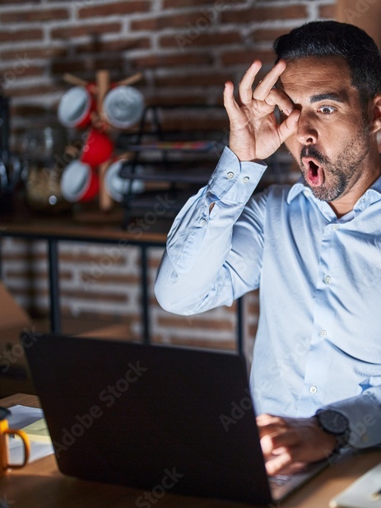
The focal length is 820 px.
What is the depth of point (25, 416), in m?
1.414
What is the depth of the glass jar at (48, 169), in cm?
296.7
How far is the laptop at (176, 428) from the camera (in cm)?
105.6
